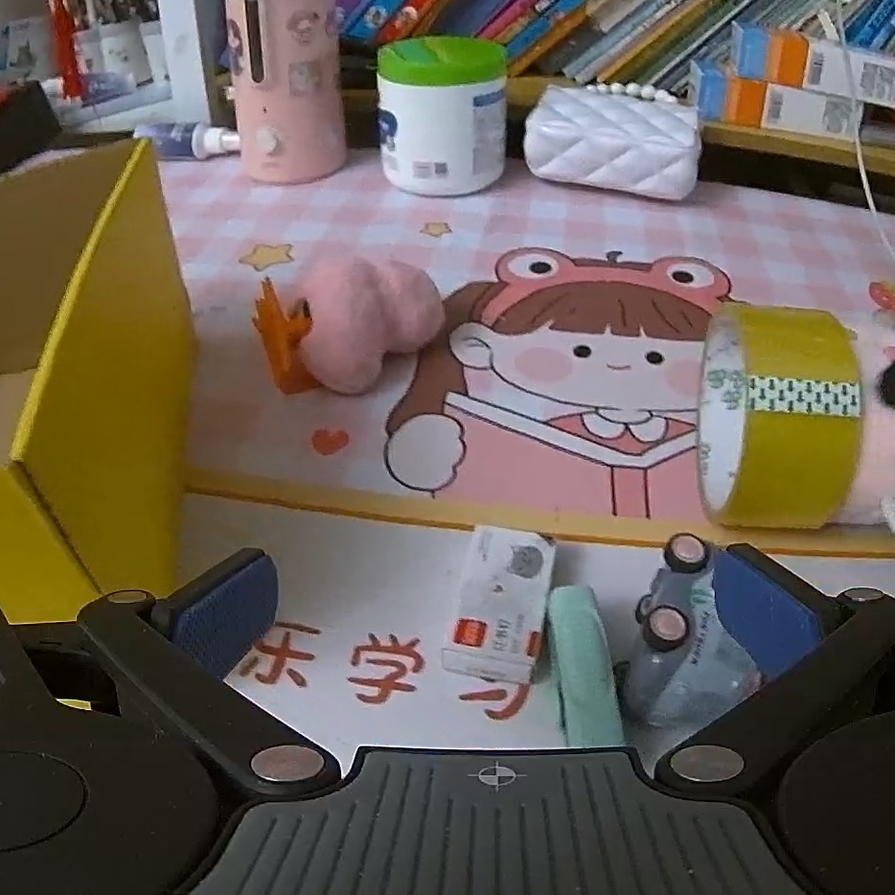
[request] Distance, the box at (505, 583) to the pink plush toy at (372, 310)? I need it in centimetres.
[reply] 14.5
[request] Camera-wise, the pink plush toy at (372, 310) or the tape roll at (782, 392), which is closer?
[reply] tape roll
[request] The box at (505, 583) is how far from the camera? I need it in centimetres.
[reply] 24.0
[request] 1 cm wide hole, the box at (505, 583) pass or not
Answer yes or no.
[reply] No
